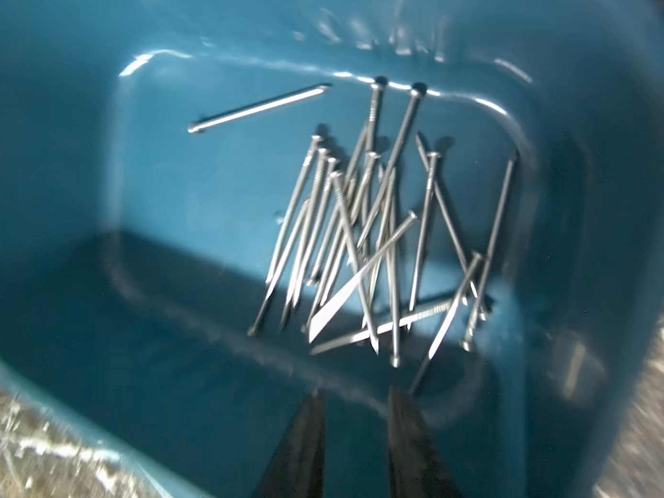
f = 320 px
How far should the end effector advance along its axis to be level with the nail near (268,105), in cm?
Approximately 10.0 centimeters.
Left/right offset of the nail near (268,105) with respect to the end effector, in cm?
4.2 centimeters left or so.
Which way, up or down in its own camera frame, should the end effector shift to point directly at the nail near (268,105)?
Up, toward the nail near (268,105).
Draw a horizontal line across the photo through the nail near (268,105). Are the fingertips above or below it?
In the photo, the fingertips are below the nail near (268,105).
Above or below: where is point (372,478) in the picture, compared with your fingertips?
In the picture, point (372,478) is below the fingertips.
